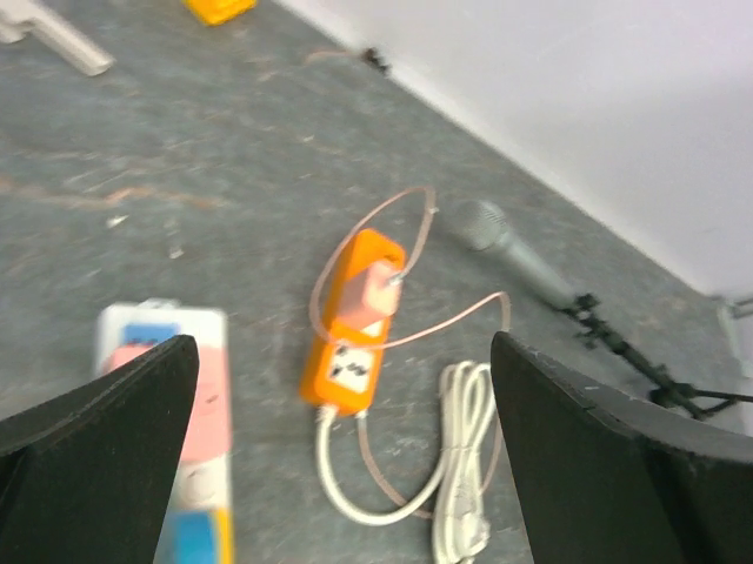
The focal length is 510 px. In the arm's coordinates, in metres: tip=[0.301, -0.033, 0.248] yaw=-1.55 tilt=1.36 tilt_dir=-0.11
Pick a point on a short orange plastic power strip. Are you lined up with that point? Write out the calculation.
Short orange plastic power strip: at (373, 246)
Where the gripper would land if lowered straight down: (157, 446)
Offset right in the image ≈ 0.151 m
Offset up in the image ≈ 0.177 m
Image right, in the arm's axes = (cos(yaw), sin(yaw)) = (cos(-1.55), sin(-1.55)) = (0.021, -1.000)
Image up, in the arm's axes = (-sin(yaw), cos(yaw)) = (1.000, 0.021)
Move = offset right · image right + offset up · image up = 0.151 · (0.021, -1.000) + 0.177 · (1.000, 0.021) = (0.180, -0.147) m
New position = tip + move = (0.301, -0.033) + (0.180, -0.147) = (0.481, -0.180) m
Length of the move = √(0.180² + (-0.147)²) = 0.232 m
Lined up (within 0.02 m)? 0.232 ≥ 0.02, so no
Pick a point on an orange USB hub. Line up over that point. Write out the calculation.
Orange USB hub: at (339, 378)
Where the gripper would land if lowered straight down: (157, 446)
Offset right in the image ≈ 0.119 m
Offset up in the image ≈ 0.054 m
Image right, in the arm's axes = (cos(yaw), sin(yaw)) = (cos(-1.55), sin(-1.55)) = (0.021, -1.000)
Image up, in the arm's axes = (-sin(yaw), cos(yaw)) = (1.000, 0.021)
Move = offset right · image right + offset up · image up = 0.119 · (0.021, -1.000) + 0.054 · (1.000, 0.021) = (0.056, -0.118) m
New position = tip + move = (0.301, -0.033) + (0.056, -0.118) = (0.357, -0.151) m
Length of the move = √(0.056² + (-0.118)²) = 0.131 m
Lined up to begin with (within 0.02 m)? 0.131 ≥ 0.02, so no
